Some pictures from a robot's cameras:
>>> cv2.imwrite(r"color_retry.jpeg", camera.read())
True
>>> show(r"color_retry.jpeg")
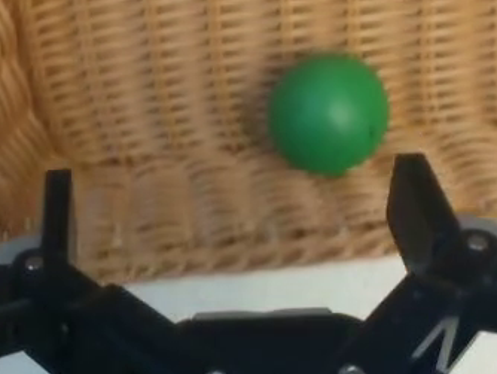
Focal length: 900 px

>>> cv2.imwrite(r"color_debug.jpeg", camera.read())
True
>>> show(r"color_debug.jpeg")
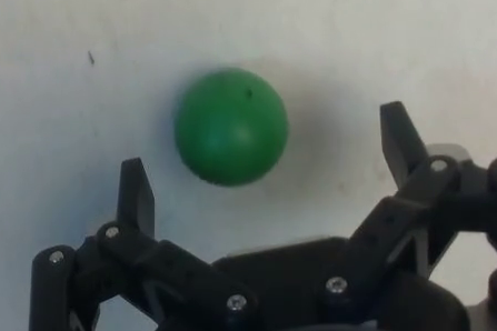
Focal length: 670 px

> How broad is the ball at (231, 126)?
approx. 4.3 cm
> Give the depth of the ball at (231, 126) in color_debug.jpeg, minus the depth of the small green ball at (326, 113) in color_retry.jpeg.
-9.6 cm
